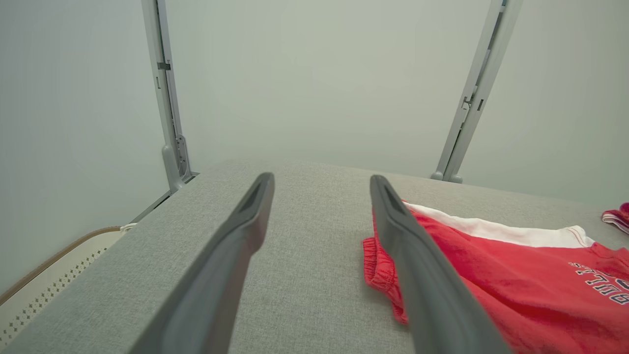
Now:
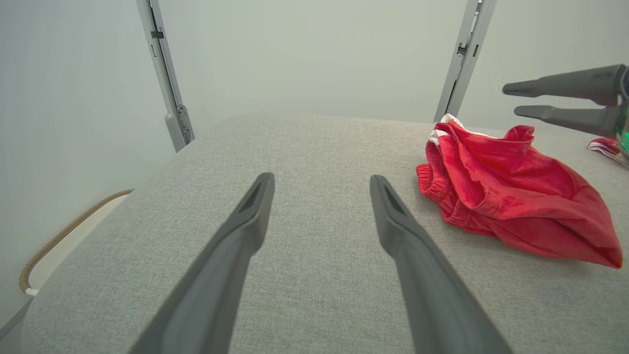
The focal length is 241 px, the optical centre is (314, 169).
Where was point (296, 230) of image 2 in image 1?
[290, 327]
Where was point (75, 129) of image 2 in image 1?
[63, 161]
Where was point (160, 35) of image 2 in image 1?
[167, 67]
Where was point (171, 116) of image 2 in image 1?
[168, 147]
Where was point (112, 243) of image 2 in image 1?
[72, 326]
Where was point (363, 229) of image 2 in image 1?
[370, 331]
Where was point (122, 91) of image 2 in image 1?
[119, 122]
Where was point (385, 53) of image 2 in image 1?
[389, 102]
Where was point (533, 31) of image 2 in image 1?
[538, 90]
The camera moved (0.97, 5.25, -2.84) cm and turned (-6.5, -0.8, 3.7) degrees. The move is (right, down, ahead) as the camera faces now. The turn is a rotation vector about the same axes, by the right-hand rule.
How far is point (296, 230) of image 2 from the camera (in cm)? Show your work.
Same point in image 1: (290, 327)
Lens distortion: small
Corrected for the turn = (290, 327) rotated by (6.5, 0.8, -3.7) degrees = (304, 291)
Shift in y = 291 - 230 = 61 px
Pixels from centre = 291 - 169 = 122 px
Depth = (focal length × move down - pixels from centre × move ahead) / shift = (241 × 5.25 - 122 × (-2.84)) / 61 = (1265.25 - (-346.48)) / 61 = 1611.73 / 61 = 26.4 cm
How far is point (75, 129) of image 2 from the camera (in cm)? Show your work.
Same point in image 1: (63, 161)
Lens distortion: too large to triangulate
Depth ≈ 51.6 cm
